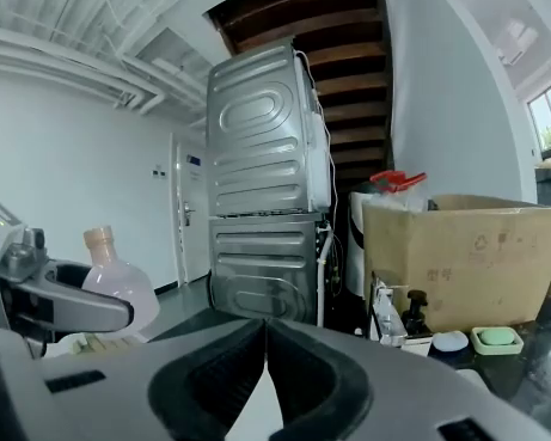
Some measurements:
depth from camera for the surface at (262, 202)
Tell me briefly. Answer: Around 72.7 cm.
Which object has the greater depth, the surface at (430, 202) or the surface at (347, 146)? Tell me briefly. Answer: The surface at (347, 146) is the more distant one.
Could you tell me how far apart the surface at (270, 78) and the surface at (236, 210) really are? Tell me briefly. Answer: Somewhere around 61.3 cm.
How far away from the viewer does the surface at (220, 271) sit? Tell me briefly. Answer: Around 81.6 cm.
